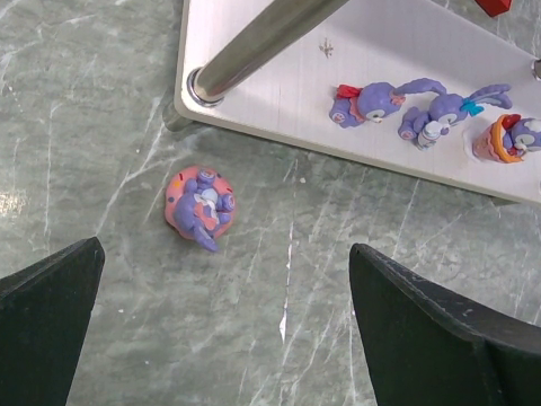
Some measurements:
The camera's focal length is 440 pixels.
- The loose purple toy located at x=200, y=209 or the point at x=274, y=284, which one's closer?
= loose purple toy located at x=200, y=209
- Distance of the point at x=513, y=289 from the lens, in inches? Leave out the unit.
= 23.8
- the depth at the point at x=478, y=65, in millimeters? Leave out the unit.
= 518
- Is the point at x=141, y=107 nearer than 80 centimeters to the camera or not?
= yes
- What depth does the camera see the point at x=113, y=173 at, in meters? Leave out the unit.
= 0.338
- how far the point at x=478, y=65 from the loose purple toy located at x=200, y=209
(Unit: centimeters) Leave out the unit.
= 38.7
